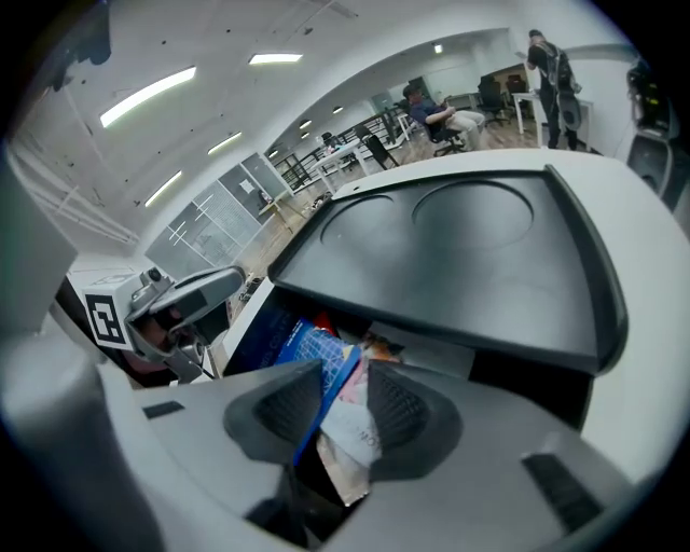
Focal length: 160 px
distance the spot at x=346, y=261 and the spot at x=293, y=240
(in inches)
3.6 in

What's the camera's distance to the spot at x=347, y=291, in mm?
100 mm

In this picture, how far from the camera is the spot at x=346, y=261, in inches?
4.7 in

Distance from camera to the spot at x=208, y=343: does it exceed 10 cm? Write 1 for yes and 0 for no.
1

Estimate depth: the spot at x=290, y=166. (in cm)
454.4 cm

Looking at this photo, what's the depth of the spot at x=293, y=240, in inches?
7.1 in

